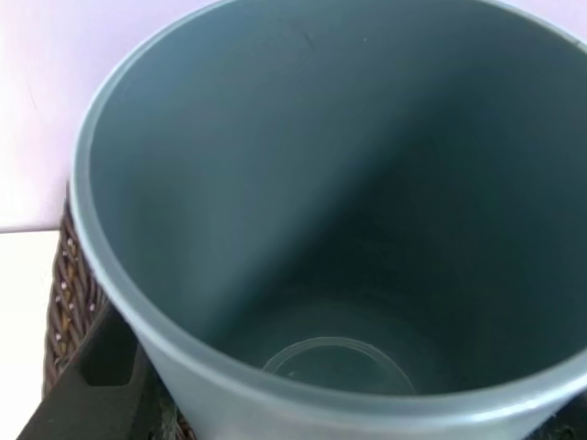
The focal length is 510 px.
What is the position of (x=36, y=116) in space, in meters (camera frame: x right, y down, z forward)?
(-0.139, -0.056, 0.279)

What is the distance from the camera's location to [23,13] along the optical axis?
0.744 feet

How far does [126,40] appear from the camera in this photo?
0.24 m

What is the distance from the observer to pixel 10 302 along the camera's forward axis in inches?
13.38

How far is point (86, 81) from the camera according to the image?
26.2cm

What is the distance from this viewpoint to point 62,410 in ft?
0.27

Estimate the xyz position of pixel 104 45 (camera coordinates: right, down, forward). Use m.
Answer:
(-0.089, -0.082, 0.245)

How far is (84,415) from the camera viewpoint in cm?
8.0

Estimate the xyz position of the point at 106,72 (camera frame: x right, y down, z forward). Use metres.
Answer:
(-0.093, -0.074, 0.259)

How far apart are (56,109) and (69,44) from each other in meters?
0.05

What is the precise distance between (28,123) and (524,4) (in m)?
0.26

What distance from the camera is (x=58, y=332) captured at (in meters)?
0.22

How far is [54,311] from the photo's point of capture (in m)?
0.23

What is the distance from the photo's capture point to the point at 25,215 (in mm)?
356

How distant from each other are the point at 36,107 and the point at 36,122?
12 millimetres

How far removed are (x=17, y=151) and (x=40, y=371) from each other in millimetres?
136
